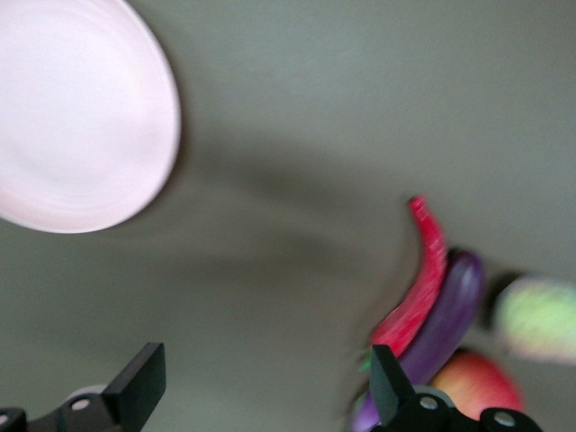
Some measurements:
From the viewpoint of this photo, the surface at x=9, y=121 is 11 inches away.
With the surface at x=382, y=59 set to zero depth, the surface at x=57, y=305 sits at 3 inches.
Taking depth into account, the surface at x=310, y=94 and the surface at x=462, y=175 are 6 inches apart.
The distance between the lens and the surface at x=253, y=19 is 10 inches.
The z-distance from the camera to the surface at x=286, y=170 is 12 inches.
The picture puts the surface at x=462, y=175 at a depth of 12 inches.
